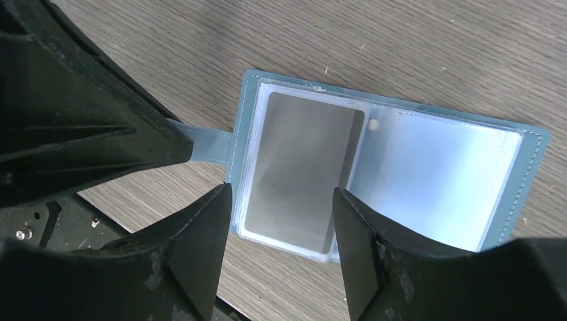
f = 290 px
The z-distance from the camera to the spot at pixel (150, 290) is six centimetres.
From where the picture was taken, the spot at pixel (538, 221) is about fifteen centimetres away.
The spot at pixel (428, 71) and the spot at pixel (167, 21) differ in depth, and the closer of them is the spot at pixel (428, 71).
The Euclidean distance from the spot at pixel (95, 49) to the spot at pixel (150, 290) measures ten centimetres.
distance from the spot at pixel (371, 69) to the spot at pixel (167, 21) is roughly thirteen centimetres
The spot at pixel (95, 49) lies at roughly eleven centimetres from the camera.
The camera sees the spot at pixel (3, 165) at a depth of ten centimetres.
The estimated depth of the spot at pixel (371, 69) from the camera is sixteen centimetres.
